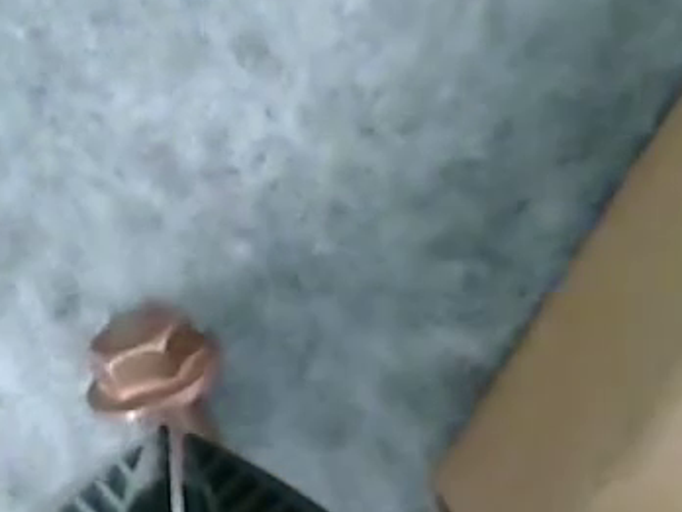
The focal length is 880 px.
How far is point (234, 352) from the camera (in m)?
0.145
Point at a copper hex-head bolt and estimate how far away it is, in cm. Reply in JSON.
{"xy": [155, 363], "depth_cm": 13.0}
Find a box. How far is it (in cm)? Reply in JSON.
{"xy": [665, 483], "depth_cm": 16.0}
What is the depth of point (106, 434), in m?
0.147
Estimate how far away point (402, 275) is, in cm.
14.2
